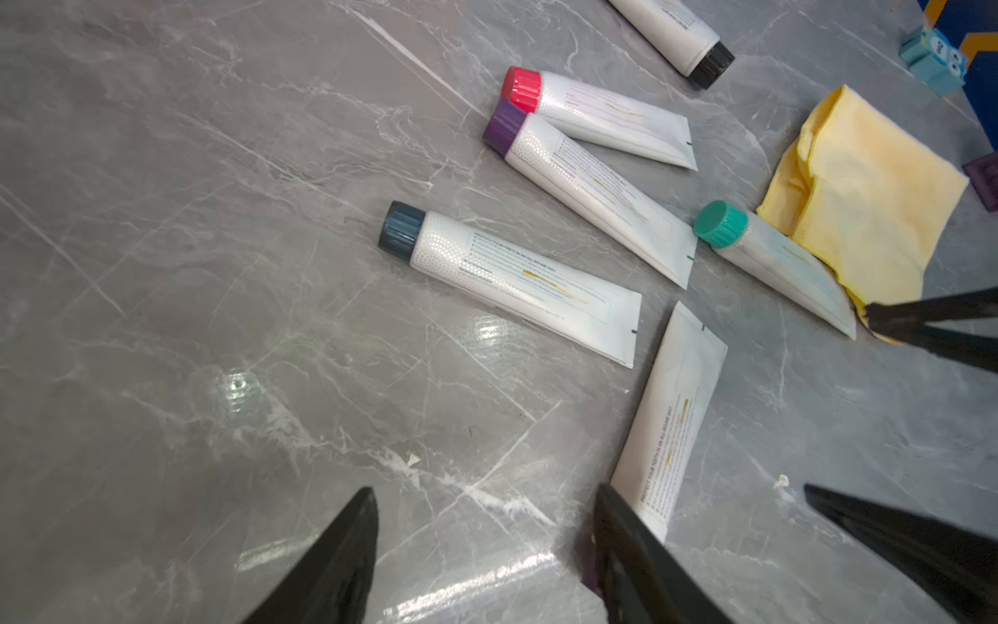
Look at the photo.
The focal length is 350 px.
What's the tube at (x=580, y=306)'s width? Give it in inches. 1.4 in
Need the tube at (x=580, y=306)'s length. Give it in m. 0.167 m
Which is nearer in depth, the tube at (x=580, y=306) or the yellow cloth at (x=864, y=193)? the tube
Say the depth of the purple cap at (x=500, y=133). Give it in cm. 21.5 cm
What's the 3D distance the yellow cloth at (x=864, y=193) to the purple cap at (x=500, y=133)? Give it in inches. 13.4 in
